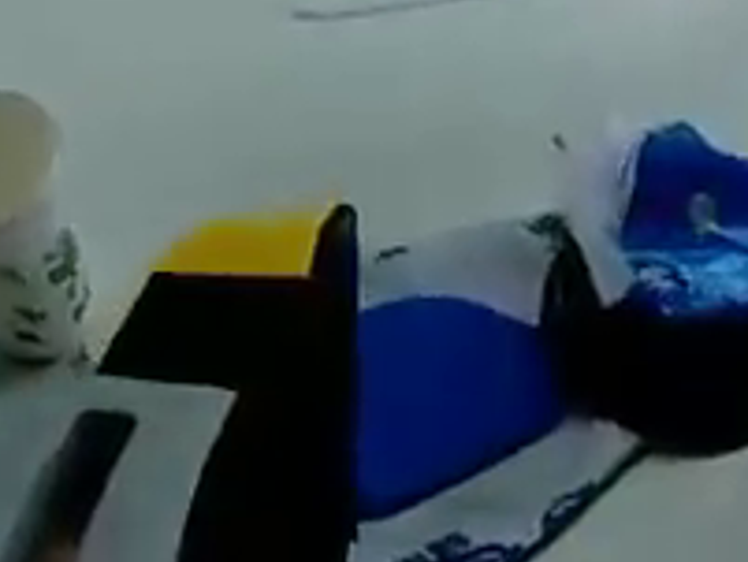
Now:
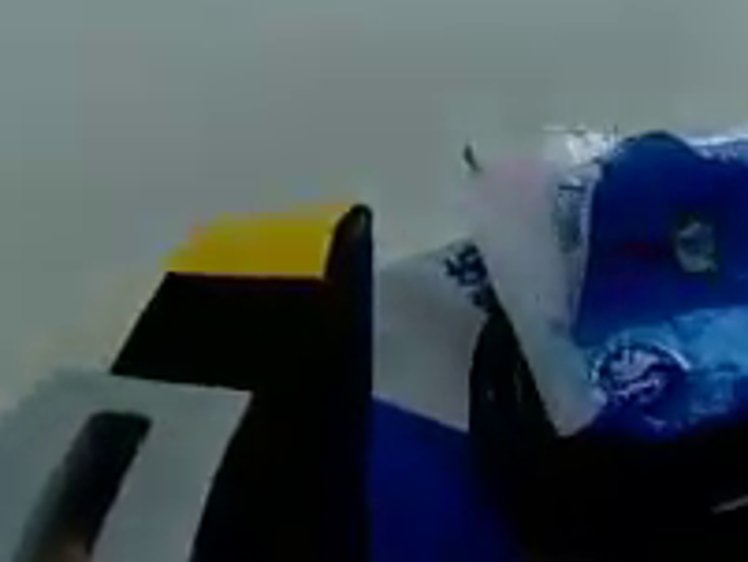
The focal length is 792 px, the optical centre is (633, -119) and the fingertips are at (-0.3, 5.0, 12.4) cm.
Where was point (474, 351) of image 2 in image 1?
[547, 274]
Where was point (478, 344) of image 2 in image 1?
[550, 269]
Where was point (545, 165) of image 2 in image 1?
[608, 139]
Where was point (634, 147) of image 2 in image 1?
[667, 132]
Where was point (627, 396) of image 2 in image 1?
[649, 288]
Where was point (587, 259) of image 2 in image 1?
[631, 195]
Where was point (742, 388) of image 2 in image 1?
[727, 301]
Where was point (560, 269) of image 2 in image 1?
[613, 201]
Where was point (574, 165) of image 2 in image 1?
[627, 136]
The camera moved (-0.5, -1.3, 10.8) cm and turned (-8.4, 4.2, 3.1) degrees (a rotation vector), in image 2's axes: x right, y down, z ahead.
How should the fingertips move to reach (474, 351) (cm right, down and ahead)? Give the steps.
Match in image 1: (547, 274)
Lens distortion: too large to triangulate
Depth by eye ≈ 16.9 cm
Right of the camera ≈ -4.0 cm
Down from the camera ≈ 11.7 cm
Offset = (right, down, depth) - fingertips = (-4.0, 11.7, 16.9) - (-0.3, 5.0, 12.4) = (-3.7, 6.7, 4.5) cm
Between the fingers? no
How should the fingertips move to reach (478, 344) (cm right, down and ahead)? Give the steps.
Match in image 1: (550, 269)
Lens distortion: too large to triangulate
Depth by eye ≈ 17.0 cm
Right of the camera ≈ -3.9 cm
Down from the camera ≈ 11.5 cm
Offset = (right, down, depth) - fingertips = (-3.9, 11.5, 17.0) - (-0.3, 5.0, 12.4) = (-3.6, 6.5, 4.6) cm
Between the fingers? no
